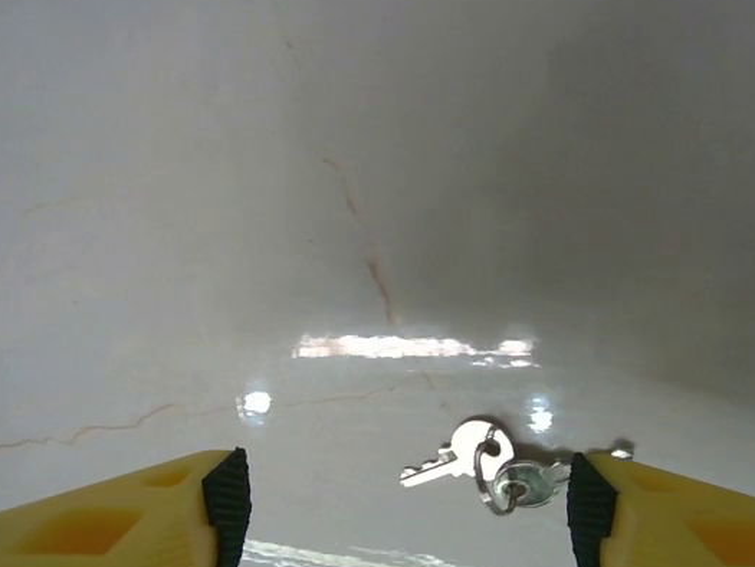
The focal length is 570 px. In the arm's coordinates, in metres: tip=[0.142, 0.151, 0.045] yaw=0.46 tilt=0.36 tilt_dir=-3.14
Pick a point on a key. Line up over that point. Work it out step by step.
Key: at (479, 458)
Spot straight below the gripper: (457, 387)
Error right in the picture ≈ 0.006 m
Error up in the picture ≈ -0.017 m
Picture right, in the arm's axes = (cos(yaw), sin(yaw)) = (cos(0.46), sin(0.46)) = (0.896, 0.444)
Picture up, in the arm's axes = (-sin(yaw), cos(yaw)) = (-0.444, 0.896)
Move = error right × picture right + error up × picture up = 0.006 × (0.896, 0.444) + (-0.017) × (-0.444, 0.896) = (0.013, -0.013) m
Target = tip + move = (0.142, 0.151) + (0.013, -0.013) = (0.155, 0.138) m
Length of the move = √(0.013² + (-0.013)²) = 0.018 m
Lined up before moving (within 0.02 m)? 0.018 < 0.02, so yes
